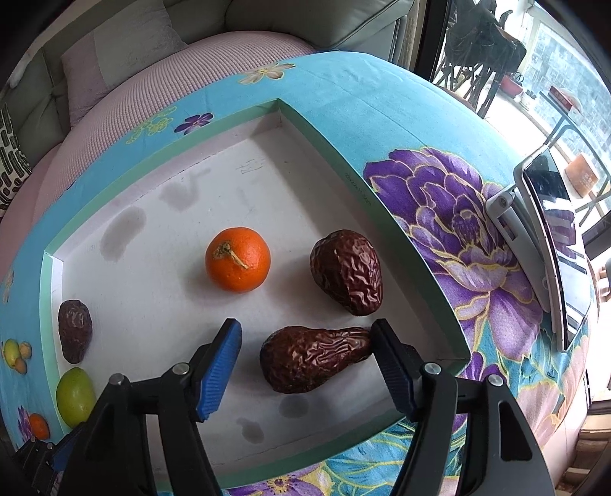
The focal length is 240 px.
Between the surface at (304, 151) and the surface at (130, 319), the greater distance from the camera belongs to the surface at (304, 151).
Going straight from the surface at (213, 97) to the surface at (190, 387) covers 0.311 m.
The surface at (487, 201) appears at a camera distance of 0.150 m.
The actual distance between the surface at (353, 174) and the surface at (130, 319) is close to 0.182 m.
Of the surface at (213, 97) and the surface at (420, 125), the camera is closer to the surface at (420, 125).
